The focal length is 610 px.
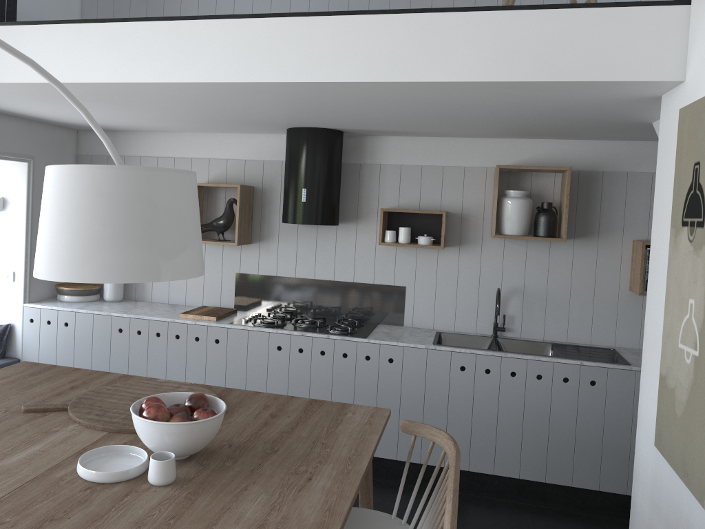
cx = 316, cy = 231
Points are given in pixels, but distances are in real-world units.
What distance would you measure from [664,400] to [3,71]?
10.7ft

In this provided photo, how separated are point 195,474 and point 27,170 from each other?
11.5 feet

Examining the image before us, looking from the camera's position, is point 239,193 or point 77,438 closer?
point 77,438

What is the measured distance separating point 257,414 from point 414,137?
8.60ft

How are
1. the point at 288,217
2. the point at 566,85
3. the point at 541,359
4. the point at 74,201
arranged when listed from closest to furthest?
the point at 74,201 → the point at 566,85 → the point at 541,359 → the point at 288,217

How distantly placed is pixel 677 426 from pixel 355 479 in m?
1.07

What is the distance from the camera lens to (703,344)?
181cm

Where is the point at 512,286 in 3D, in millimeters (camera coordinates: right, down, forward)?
(1383, 384, 4306)

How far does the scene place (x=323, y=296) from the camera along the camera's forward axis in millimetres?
4650

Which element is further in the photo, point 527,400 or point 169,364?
point 169,364

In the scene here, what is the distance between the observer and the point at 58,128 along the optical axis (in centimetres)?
492

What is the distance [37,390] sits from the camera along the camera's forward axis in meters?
2.63

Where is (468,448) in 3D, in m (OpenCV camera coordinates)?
(0.96, 1.37, 3.86)

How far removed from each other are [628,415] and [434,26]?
2.61 metres

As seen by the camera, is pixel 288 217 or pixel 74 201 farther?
pixel 288 217

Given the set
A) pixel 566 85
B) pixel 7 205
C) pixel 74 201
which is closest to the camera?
pixel 74 201

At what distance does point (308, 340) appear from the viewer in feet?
13.4

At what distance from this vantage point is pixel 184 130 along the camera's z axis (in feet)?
15.8

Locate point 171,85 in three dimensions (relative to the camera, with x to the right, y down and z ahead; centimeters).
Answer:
(-70, -70, 293)

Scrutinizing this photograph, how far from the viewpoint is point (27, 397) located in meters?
2.55

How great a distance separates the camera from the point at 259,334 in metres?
4.18

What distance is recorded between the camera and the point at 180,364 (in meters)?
4.34

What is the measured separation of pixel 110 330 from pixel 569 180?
3.37m
